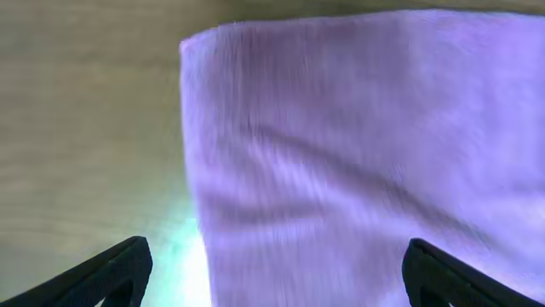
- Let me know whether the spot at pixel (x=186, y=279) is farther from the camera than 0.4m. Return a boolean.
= False
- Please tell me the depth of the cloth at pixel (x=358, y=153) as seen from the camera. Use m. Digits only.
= 0.221
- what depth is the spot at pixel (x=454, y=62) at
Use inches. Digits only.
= 8.6
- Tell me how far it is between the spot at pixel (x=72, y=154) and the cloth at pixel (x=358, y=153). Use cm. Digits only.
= 22.2
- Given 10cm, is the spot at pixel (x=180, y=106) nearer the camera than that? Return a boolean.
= False
